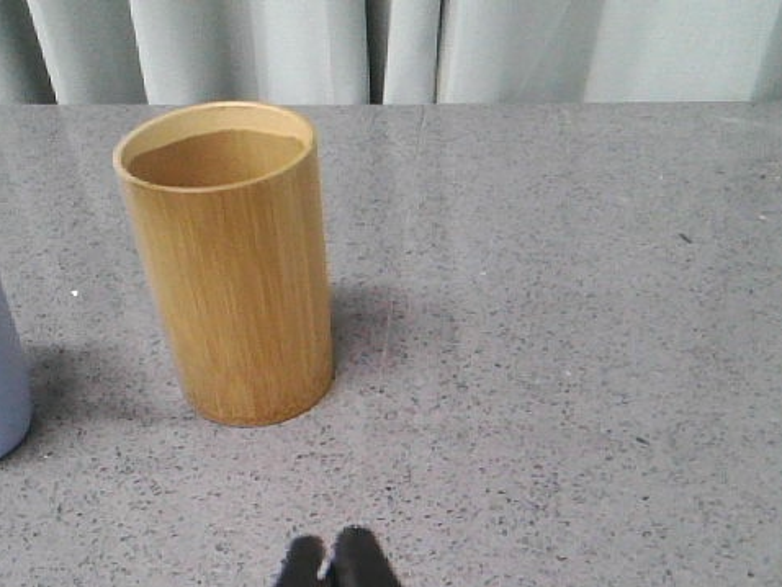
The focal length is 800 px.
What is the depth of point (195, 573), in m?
0.327
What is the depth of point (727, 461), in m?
0.352
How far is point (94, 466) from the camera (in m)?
0.374
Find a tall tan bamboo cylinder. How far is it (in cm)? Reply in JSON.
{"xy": [260, 205], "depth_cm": 30.7}
